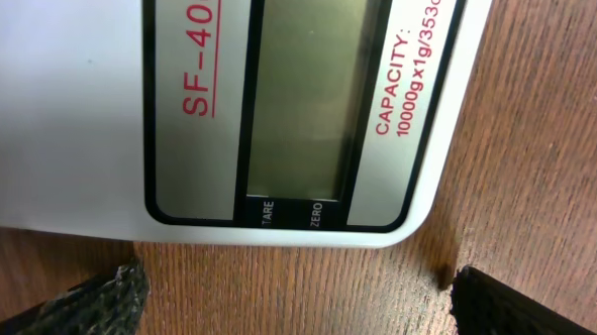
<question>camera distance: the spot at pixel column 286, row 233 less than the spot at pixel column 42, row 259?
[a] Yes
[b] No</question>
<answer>a</answer>
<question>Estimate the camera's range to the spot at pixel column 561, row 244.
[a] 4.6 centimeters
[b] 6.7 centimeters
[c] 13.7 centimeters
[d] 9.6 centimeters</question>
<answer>d</answer>
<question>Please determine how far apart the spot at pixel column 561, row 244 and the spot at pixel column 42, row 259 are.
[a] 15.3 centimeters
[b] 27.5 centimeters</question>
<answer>a</answer>
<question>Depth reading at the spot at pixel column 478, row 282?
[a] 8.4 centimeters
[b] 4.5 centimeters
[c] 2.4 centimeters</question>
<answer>a</answer>
